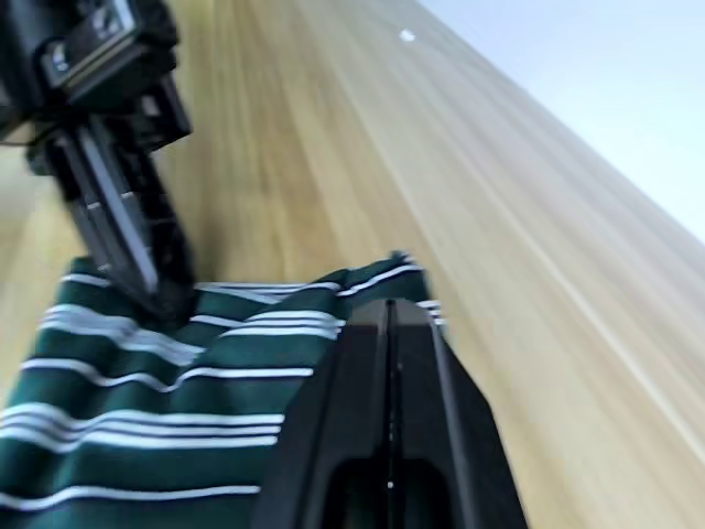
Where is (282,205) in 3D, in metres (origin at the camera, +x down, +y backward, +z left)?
(-0.055, -0.233, 0.054)

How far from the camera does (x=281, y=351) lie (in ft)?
0.49

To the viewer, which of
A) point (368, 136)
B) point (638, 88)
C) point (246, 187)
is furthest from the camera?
point (638, 88)

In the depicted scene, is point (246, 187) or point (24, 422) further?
point (246, 187)

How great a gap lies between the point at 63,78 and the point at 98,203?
0.04 meters

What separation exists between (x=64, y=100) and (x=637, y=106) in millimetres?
663

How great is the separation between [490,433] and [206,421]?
0.11 m

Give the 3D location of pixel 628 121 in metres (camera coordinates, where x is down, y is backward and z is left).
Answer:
(-0.244, -0.498, -0.401)

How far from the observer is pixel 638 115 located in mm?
488

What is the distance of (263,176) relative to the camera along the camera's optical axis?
0.799 ft

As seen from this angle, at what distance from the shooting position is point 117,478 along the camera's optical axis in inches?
4.34

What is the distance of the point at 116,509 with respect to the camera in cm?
10.5

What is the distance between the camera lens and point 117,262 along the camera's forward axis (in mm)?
140

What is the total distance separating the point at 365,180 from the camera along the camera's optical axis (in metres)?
0.28

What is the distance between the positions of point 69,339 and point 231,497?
88 mm

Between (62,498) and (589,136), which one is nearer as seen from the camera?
(62,498)

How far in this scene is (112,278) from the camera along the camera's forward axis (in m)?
0.14

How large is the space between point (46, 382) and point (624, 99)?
0.71 metres

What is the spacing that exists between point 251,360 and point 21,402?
0.251ft

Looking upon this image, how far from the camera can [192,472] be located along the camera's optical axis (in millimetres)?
119

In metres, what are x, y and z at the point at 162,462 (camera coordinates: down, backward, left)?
(0.062, -0.117, 0.069)

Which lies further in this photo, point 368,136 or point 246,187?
point 368,136

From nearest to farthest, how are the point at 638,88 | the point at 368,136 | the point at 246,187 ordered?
the point at 246,187 < the point at 368,136 < the point at 638,88
